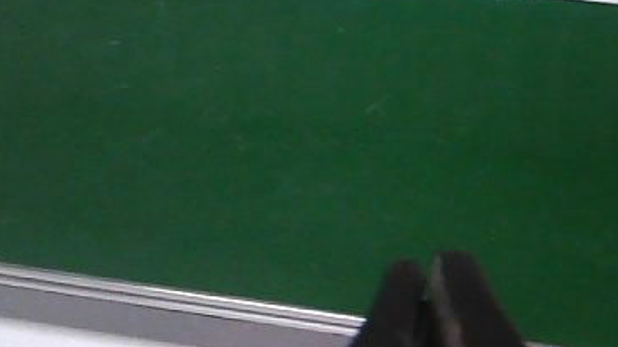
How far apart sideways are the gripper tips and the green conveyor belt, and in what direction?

9.3 centimeters left, approximately.

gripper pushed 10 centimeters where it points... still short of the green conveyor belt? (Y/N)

Y

